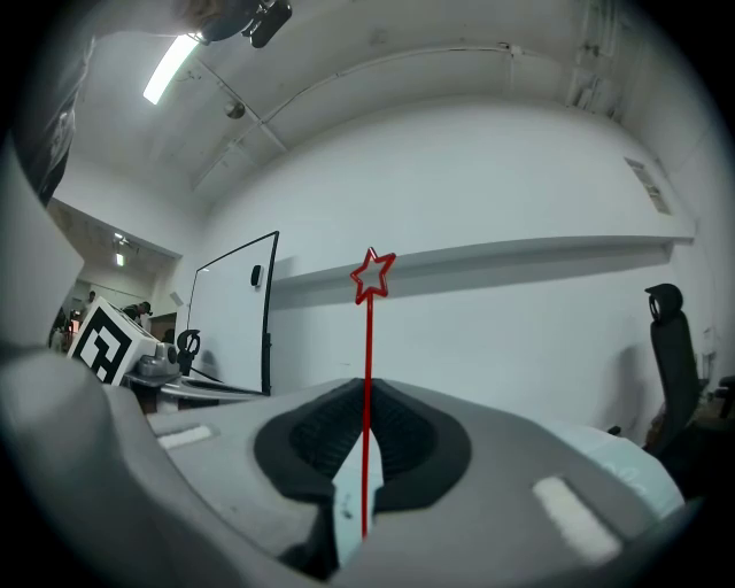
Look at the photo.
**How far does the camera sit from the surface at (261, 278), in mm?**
840 millimetres.

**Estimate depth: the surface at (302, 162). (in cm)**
130.7 centimetres.

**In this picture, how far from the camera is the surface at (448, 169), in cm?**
79.7 centimetres.

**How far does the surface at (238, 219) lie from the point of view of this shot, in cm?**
146.8 centimetres.

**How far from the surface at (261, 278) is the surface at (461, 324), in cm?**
103.5 centimetres.

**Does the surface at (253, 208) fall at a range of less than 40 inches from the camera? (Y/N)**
N.

